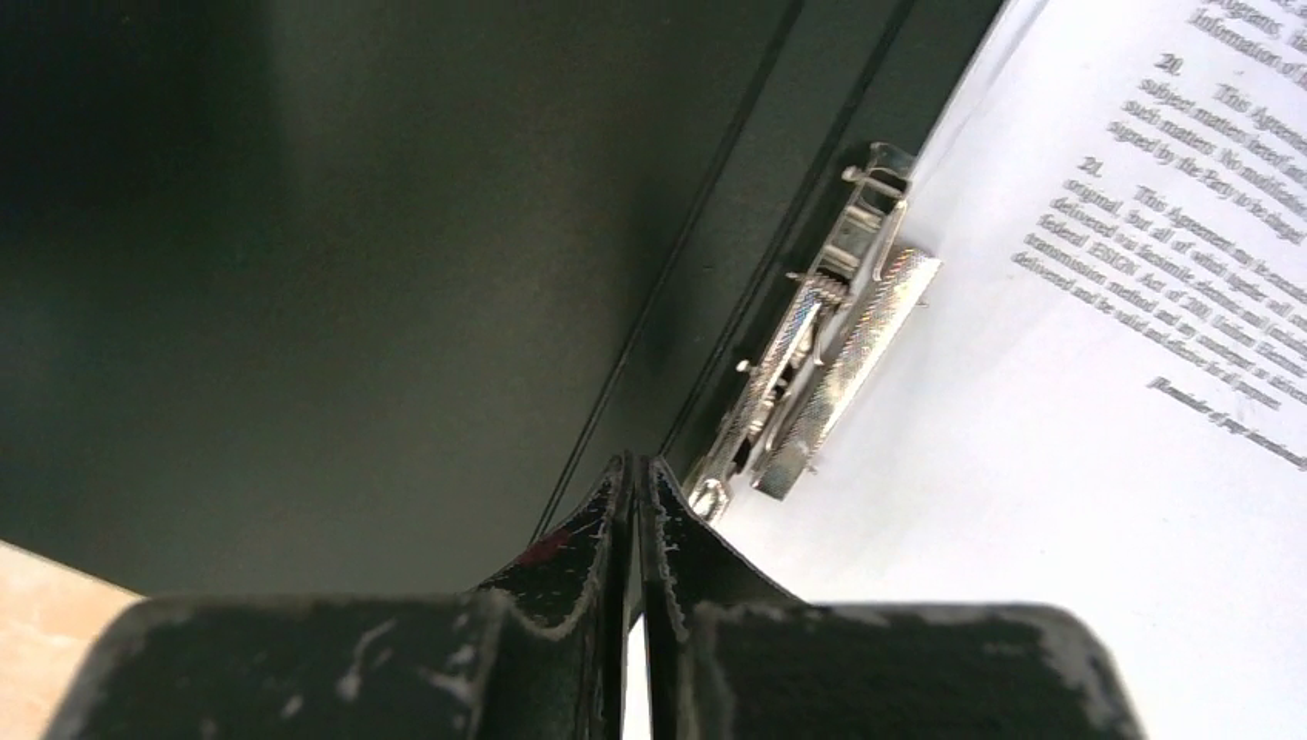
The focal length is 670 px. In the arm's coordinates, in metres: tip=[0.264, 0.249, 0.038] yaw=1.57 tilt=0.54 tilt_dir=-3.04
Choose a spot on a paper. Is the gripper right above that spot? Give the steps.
Paper: at (1064, 455)
Going straight down, the gripper lands at: (642, 430)
Error right in the image ≈ 0.106 m
Error up in the image ≈ -0.004 m
Image right, in the arm's axes = (cos(yaw), sin(yaw)) = (cos(1.57), sin(1.57)) = (0.001, 1.000)
Image up, in the arm's axes = (-sin(yaw), cos(yaw)) = (-1.000, 0.001)
Move = error right × image right + error up × image up = 0.106 × (0.001, 1.000) + (-0.004) × (-1.000, 0.001) = (0.004, 0.106) m
Target = tip + move = (0.264, 0.249) + (0.004, 0.106) = (0.268, 0.355) m
Distance to move = √(0.004² + 0.106²) = 0.106 m
Lined up (within 0.02 m)? 0.106 ≥ 0.02, so no
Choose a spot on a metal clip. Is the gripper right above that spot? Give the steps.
Metal clip: at (868, 276)
Going straight down, the gripper lands at: (642, 430)
Error right in the image ≈ 0.052 m
Error up in the image ≈ 0.040 m
Image right, in the arm's axes = (cos(yaw), sin(yaw)) = (cos(1.57), sin(1.57)) = (0.001, 1.000)
Image up, in the arm's axes = (-sin(yaw), cos(yaw)) = (-1.000, 0.001)
Move = error right × image right + error up × image up = 0.052 × (0.001, 1.000) + 0.040 × (-1.000, 0.001) = (-0.040, 0.052) m
Target = tip + move = (0.264, 0.249) + (-0.040, 0.052) = (0.224, 0.301) m
Distance to move = √((-0.040)² + 0.052²) = 0.066 m
Lined up (within 0.02 m)? 0.066 ≥ 0.02, so no
